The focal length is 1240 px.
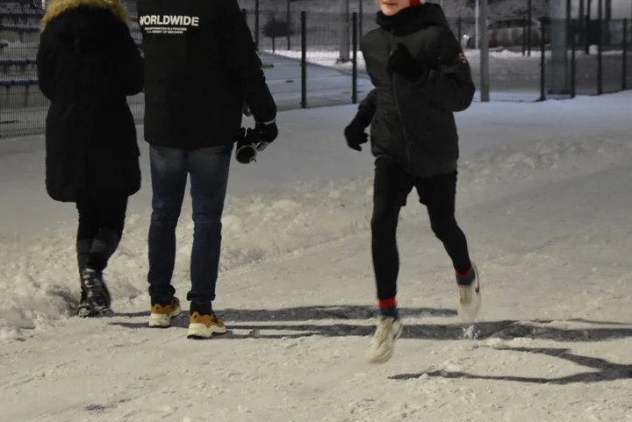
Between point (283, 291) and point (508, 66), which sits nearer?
point (283, 291)

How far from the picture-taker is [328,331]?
6.43 m

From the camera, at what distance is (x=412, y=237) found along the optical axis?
366 inches

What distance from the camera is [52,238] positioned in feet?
29.4

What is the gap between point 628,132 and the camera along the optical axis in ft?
55.9

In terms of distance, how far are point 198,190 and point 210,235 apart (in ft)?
0.86

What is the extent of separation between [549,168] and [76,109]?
759cm

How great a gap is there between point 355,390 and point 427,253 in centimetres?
335

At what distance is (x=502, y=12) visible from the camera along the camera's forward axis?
73535mm

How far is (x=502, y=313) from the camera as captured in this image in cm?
678

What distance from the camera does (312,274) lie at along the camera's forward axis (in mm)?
7971

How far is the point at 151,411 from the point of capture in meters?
5.02

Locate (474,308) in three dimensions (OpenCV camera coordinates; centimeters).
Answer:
(82, 50, 639)

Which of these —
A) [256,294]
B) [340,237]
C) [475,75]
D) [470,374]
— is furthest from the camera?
[475,75]

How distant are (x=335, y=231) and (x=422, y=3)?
4069 millimetres

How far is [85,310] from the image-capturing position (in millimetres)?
6762

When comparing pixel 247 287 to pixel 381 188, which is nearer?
pixel 381 188

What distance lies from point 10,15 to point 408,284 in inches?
739

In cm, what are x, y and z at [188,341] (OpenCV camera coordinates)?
(-64, 66, 623)

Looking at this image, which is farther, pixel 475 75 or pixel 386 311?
pixel 475 75

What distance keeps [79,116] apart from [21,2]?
23.8 meters

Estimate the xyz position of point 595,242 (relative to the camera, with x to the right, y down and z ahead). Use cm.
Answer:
(201, 23, 888)

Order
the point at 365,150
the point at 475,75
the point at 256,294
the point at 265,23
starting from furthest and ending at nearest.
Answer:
the point at 265,23
the point at 475,75
the point at 365,150
the point at 256,294
